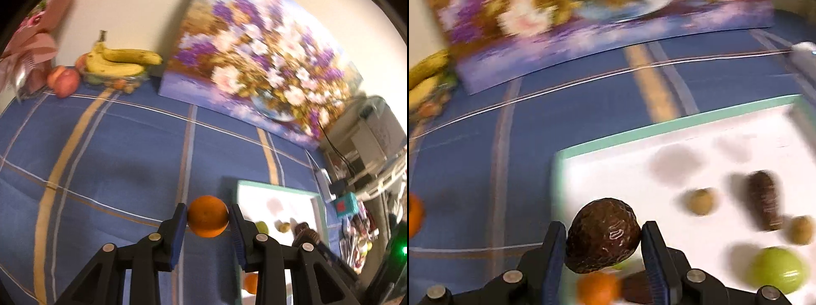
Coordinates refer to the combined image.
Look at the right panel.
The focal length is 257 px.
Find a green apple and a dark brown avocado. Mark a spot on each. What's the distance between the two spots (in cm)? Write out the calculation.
Green apple: at (778, 270), depth ≈ 14.2 cm
Dark brown avocado: at (603, 233), depth ≈ 11.0 cm
Difference in the image plane ≈ 13.7 cm
Depth difference = 14.2 − 11.0 = 3.2 cm
Distance = √(difference in the image plane² + depth difference²) = √(13.7² + 3.2²) = 14.1 cm
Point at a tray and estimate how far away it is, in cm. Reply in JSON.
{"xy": [682, 123], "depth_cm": 24.8}
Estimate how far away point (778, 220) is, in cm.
17.5
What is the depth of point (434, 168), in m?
0.331
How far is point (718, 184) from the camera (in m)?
0.226
